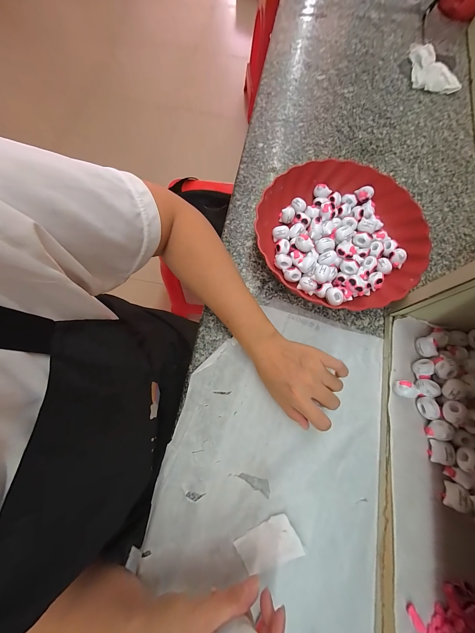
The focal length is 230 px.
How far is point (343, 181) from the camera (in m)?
0.323
